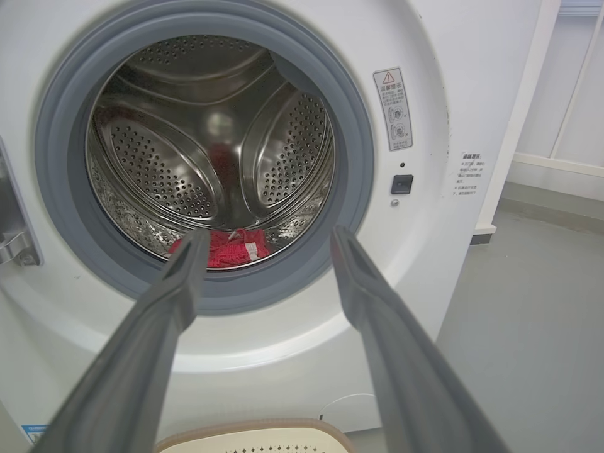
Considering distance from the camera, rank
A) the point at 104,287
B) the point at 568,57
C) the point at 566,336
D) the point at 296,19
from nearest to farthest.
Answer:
the point at 296,19 → the point at 104,287 → the point at 566,336 → the point at 568,57

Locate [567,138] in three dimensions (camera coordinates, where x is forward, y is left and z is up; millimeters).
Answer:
(1544, -1282, 428)

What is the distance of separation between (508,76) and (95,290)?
1.648ft

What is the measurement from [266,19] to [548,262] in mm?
1290

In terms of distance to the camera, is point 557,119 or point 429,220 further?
point 557,119

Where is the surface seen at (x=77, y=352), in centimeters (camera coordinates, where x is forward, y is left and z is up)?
(36.0, 27.7, -15.6)

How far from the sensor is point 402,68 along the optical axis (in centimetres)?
30.3

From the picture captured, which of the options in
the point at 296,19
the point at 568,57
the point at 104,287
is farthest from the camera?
the point at 568,57

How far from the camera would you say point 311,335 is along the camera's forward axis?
1.442 feet

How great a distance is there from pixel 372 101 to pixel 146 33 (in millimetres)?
216

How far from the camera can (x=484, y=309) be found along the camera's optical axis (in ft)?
2.999

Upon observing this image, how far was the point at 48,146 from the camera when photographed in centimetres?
26.8

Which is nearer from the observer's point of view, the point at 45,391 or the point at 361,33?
the point at 361,33

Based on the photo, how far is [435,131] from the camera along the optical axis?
1.087 feet

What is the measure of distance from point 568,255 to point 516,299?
0.431 m

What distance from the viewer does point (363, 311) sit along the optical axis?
0.254 ft

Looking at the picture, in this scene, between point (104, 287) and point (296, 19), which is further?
point (104, 287)

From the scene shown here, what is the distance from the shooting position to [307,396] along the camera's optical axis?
48.4cm

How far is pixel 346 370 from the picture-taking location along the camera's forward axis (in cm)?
47.2

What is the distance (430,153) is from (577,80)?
1.642m

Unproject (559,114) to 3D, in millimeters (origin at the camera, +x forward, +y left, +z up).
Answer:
(1521, -1230, 535)

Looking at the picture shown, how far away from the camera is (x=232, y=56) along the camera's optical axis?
626mm

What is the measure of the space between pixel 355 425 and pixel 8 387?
1.733 ft
